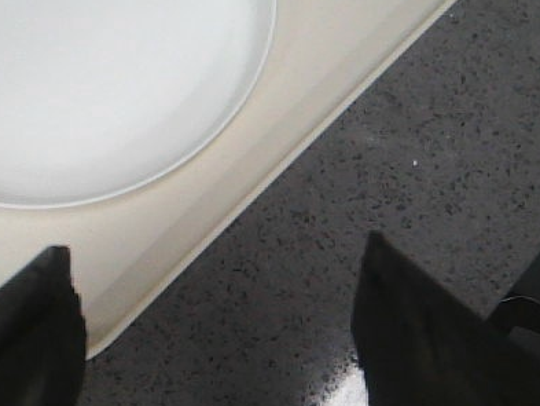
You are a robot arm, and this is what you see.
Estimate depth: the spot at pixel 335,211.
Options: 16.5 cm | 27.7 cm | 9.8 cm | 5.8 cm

27.7 cm

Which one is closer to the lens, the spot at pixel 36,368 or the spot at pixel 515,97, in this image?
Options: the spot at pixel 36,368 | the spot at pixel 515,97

the spot at pixel 36,368

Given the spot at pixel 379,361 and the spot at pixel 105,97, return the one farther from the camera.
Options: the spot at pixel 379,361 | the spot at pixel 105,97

the spot at pixel 105,97

